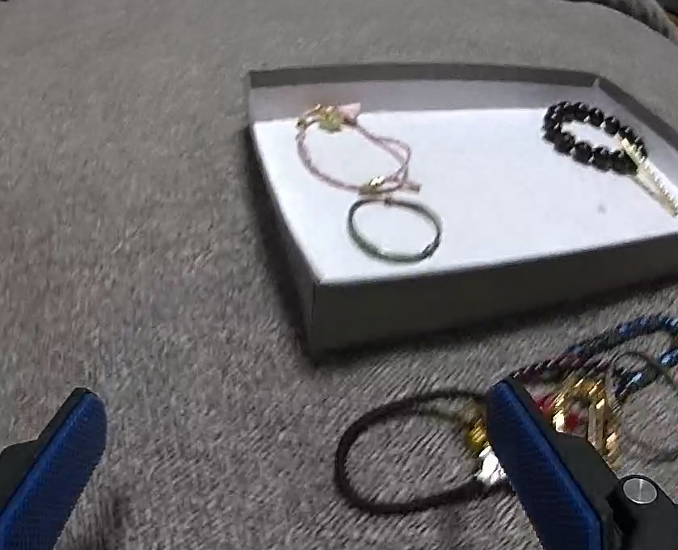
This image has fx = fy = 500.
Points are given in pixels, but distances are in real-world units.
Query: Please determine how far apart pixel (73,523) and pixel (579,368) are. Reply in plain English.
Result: Best guess: 18.9 cm.
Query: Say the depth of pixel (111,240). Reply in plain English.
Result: The camera is 22.2 cm from pixel (111,240).
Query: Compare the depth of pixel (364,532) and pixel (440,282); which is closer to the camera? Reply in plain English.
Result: Pixel (364,532).
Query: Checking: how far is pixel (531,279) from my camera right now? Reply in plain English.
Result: Estimated at 18.3 cm.
